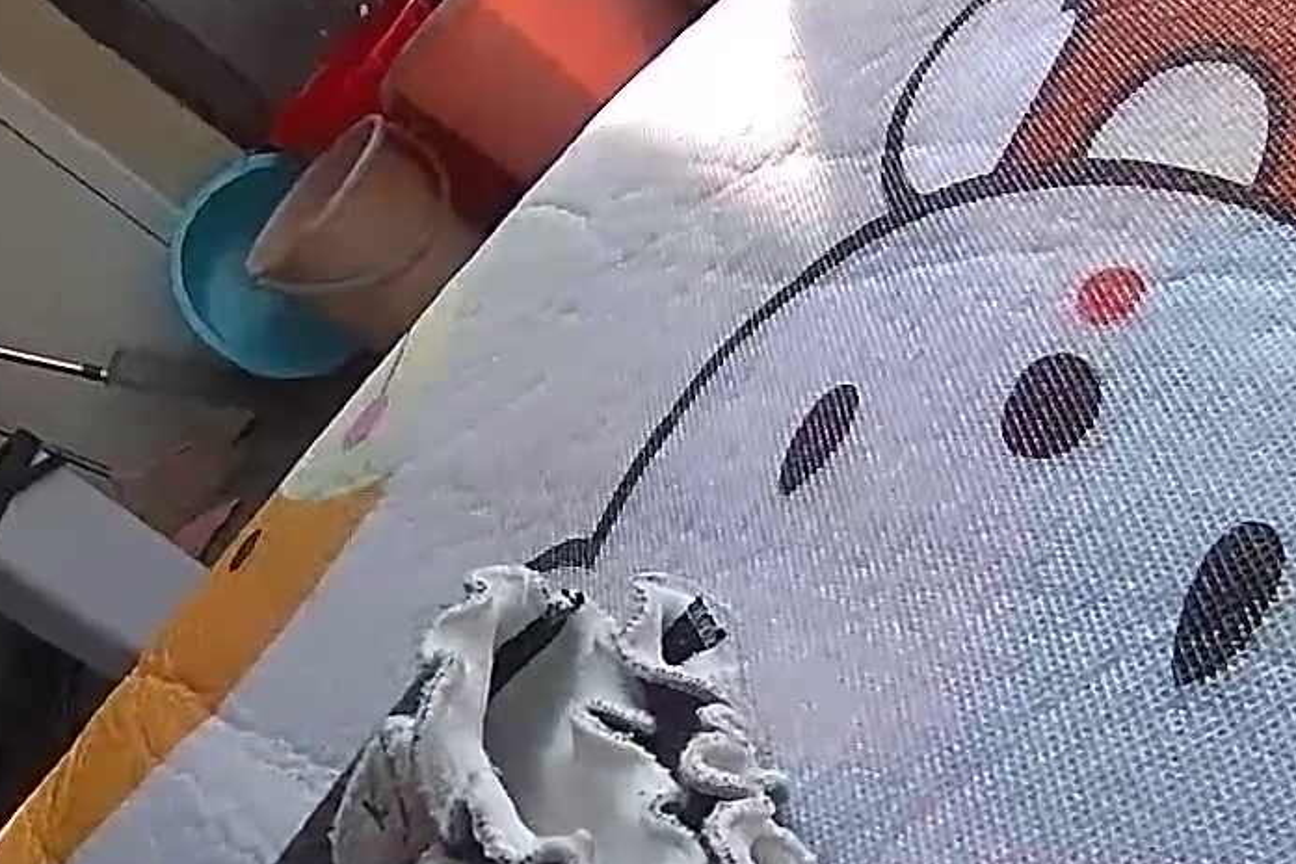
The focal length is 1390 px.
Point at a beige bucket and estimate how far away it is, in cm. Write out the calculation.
Location: (369, 233)
Edges: (314, 308), (430, 155)
Size in pixels = √((430 − 314)² + (308 − 155)²) = 192 px
True size ≈ 26.1 cm
Depth = focal length × true size ÷ size in pixels = 1390 × 26.1 ÷ 192 = 189.0 cm
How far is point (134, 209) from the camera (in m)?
2.123
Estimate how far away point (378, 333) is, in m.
1.868
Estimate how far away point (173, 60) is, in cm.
208.4
